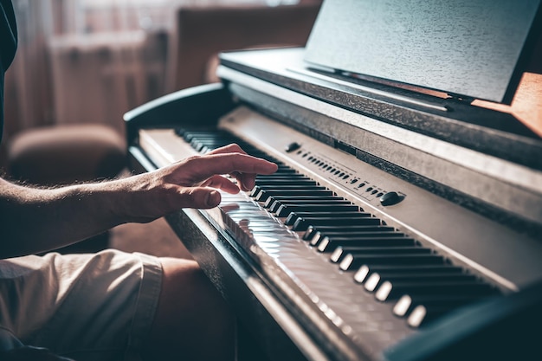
Weighing the piano control panel located at (349, 178) against the piano keyboard located at (347, 237) for camera distance, the nearer is the piano keyboard.
